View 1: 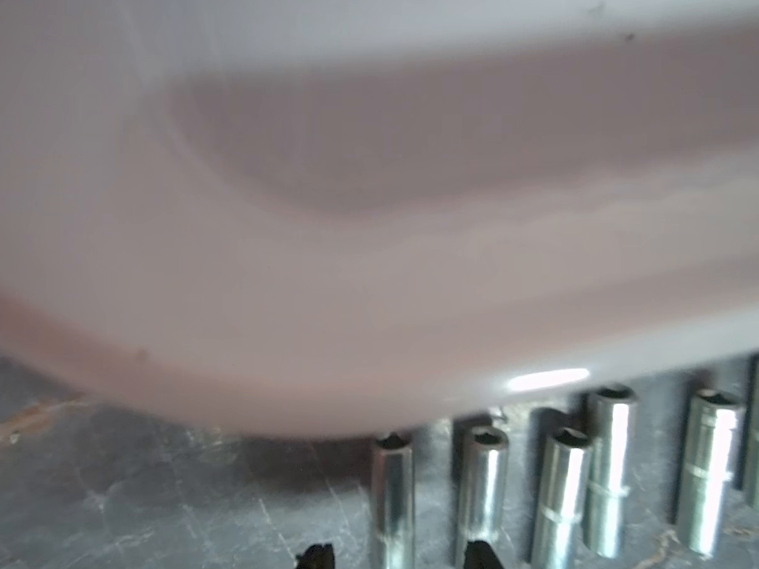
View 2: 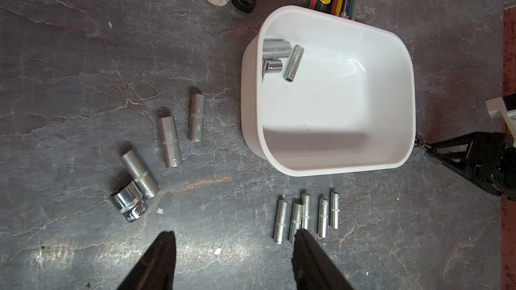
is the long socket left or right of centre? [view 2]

left

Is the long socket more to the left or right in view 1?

right

